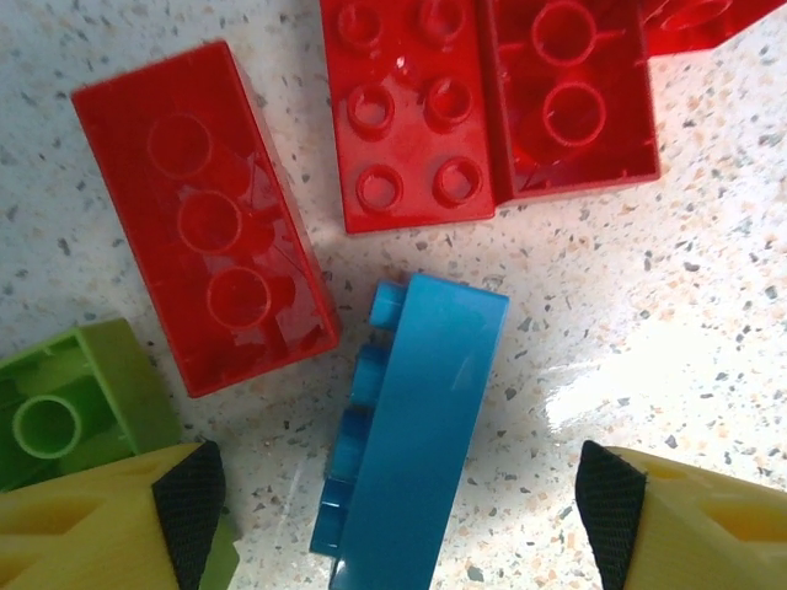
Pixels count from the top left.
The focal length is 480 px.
<question>Approaching the light blue brick at [419, 418] to sweep it over to the lime green brick at [74, 413]: come at it from the left or right, in camera terms?</question>
<answer>Right.</answer>
<question>If you push the lime green brick at [74, 413] toward the centre of the photo, on which side of it are you, right or left?</question>
<answer>Left.</answer>
